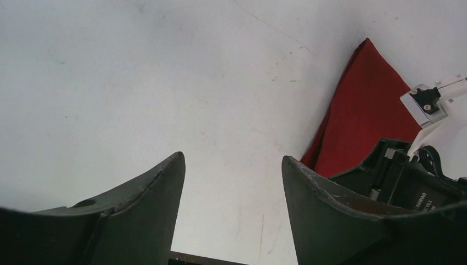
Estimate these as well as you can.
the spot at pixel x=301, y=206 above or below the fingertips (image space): below
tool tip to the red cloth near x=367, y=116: 32 centimeters
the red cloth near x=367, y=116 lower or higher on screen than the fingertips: higher
